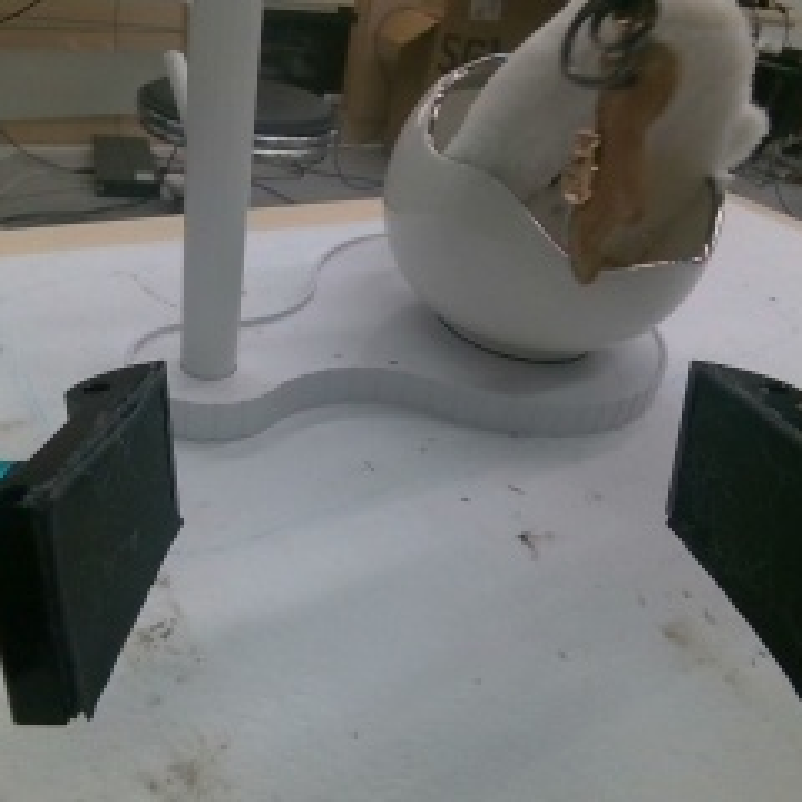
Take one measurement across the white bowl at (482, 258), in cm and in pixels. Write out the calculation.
True size ~ 12.4 cm
Opposite edges: (396, 145), (671, 310)
Size in pixels = sqrt((671 - 396)**2 + (310 - 145)**2) = 321 px
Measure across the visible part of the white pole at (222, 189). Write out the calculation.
True size ~ 1.9 cm
Opposite edges: (188, 187), (248, 191)
Size in pixels = sqrt((248 - 188)**2 + (191 - 187)**2) = 60 px
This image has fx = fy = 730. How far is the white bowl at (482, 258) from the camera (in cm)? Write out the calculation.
Distance from the camera = focal length * true size / size in pixels = 730 * 12.4 / 321 = 28.2 cm
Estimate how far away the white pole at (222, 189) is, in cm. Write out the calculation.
Distance from the camera = focal length * true size / size in pixels = 730 * 1.9 / 60 = 23.1 cm
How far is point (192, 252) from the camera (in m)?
0.24
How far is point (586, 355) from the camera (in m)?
0.32
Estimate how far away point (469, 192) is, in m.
0.26
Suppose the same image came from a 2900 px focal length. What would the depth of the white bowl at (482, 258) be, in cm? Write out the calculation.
Distance from the camera = focal length * true size / size in pixels = 2900 * 12.4 / 321 = 112.0 cm
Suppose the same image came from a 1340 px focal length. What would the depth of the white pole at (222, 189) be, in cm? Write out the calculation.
Distance from the camera = focal length * true size / size in pixels = 1340 * 1.9 / 60 = 42.4 cm
